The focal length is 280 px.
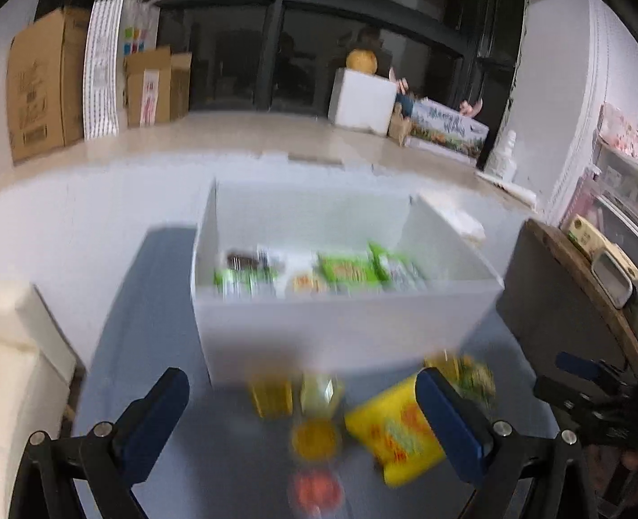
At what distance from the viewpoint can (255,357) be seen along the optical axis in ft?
0.667

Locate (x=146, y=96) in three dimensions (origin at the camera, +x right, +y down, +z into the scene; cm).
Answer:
(-42.0, -42.8, 50.6)

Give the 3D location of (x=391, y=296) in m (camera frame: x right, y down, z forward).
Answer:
(0.052, 0.026, 0.192)

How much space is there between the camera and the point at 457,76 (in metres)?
0.797

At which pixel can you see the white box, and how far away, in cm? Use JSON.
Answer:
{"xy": [335, 332], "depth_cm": 20.5}

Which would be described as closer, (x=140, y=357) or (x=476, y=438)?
(x=476, y=438)

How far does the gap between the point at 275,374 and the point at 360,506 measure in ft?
0.456

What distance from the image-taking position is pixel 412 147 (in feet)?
2.378

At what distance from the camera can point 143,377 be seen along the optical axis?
0.206 metres

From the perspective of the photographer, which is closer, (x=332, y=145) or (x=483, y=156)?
(x=332, y=145)

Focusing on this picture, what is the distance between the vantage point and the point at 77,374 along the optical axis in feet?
1.968

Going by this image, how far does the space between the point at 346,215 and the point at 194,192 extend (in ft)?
0.779

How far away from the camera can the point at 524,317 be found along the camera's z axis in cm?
79.4

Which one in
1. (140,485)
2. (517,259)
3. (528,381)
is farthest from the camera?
(517,259)

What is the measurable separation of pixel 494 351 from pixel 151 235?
21.82 inches

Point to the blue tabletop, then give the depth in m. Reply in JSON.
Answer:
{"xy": [146, 321], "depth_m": 0.260}

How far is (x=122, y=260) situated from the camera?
42.8 centimetres

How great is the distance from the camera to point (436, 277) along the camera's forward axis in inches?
13.37

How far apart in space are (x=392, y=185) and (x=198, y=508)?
0.504m
